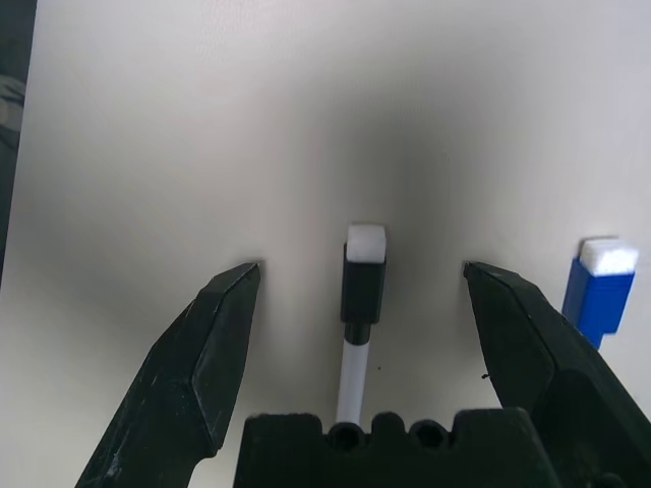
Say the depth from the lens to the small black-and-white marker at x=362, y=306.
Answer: Around 13.0 cm.
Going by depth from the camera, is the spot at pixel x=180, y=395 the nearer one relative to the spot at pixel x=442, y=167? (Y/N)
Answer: Y.
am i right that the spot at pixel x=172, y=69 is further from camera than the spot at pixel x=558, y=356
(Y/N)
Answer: Y.
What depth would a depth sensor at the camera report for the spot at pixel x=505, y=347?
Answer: Around 9.9 cm.
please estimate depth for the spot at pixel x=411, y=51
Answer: Around 9.9 cm.
